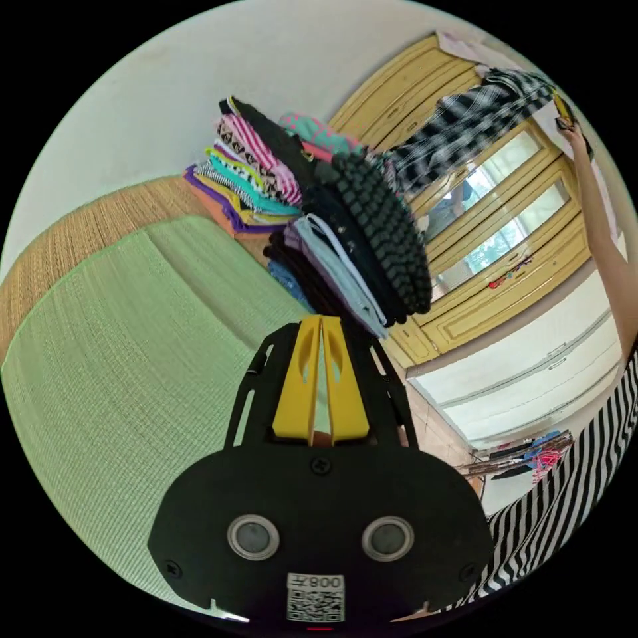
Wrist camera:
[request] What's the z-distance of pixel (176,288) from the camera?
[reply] about 130 mm
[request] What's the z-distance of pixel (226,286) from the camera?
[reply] about 164 mm
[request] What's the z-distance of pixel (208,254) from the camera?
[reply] about 160 mm
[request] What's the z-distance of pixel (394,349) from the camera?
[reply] about 1297 mm
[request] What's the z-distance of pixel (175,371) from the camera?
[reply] about 107 mm
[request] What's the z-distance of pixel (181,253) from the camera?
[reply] about 143 mm
